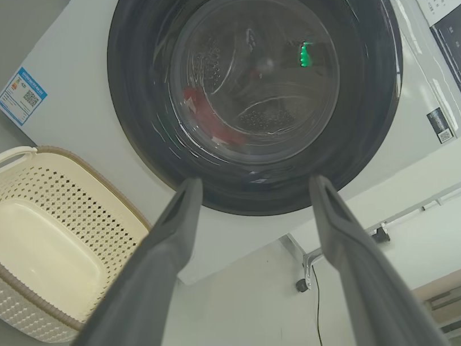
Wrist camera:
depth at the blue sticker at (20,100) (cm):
45.6
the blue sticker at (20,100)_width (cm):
5.8
